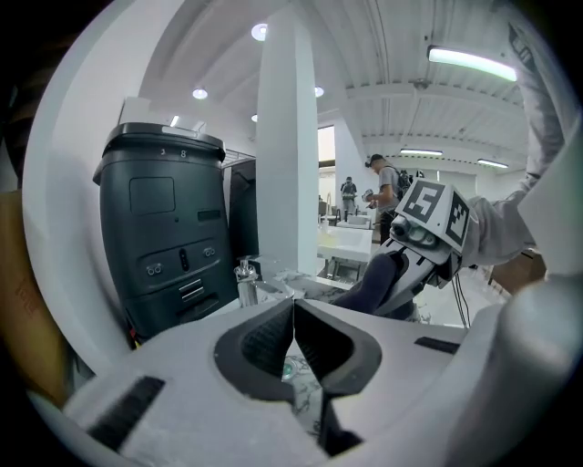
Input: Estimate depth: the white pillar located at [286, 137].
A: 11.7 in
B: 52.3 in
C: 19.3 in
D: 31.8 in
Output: C
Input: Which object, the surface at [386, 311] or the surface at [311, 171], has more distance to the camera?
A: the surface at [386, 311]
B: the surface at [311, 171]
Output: B
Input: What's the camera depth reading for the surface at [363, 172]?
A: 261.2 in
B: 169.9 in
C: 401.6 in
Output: B
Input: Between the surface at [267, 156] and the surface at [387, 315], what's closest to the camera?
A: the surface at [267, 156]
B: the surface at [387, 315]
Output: B
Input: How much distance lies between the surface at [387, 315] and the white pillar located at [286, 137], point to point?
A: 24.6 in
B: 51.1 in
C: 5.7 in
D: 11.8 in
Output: A
